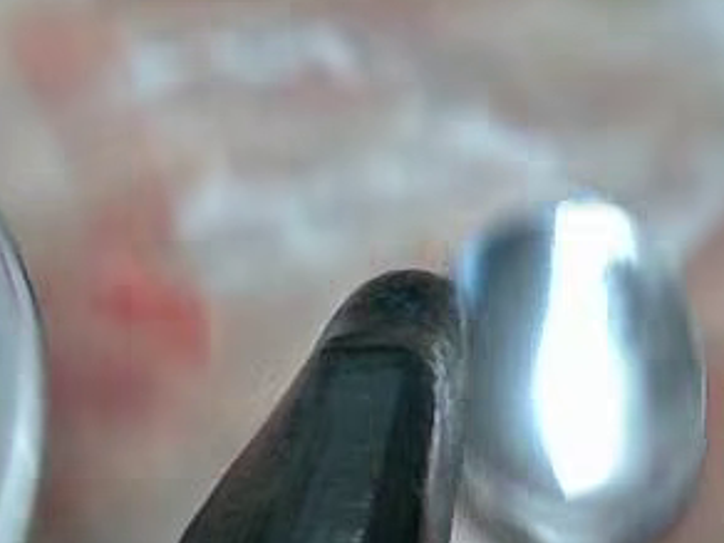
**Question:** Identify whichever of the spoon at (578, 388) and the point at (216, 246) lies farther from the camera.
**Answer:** point at (216, 246)

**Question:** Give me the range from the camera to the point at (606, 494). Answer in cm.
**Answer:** 12.9

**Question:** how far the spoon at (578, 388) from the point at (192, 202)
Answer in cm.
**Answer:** 9.5

